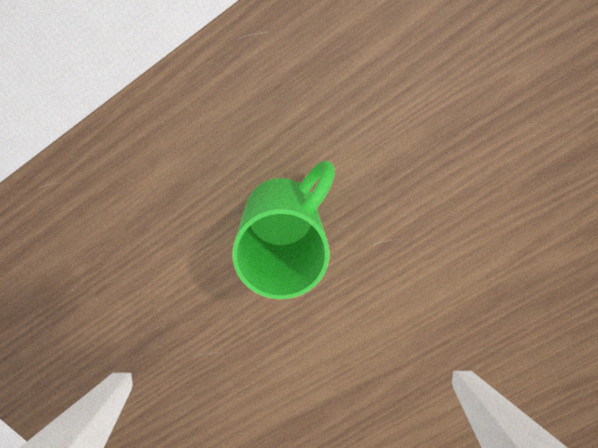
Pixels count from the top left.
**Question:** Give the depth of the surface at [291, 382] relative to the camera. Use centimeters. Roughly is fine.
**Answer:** 46 centimeters

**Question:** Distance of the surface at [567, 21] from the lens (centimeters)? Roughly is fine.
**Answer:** 36 centimeters

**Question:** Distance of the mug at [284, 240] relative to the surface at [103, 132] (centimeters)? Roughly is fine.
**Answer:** 19 centimeters

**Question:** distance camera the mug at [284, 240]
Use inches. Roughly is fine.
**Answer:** 16 inches

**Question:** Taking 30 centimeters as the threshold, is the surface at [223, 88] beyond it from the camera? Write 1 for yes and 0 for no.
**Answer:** 1

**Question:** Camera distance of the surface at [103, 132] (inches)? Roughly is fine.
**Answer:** 14 inches

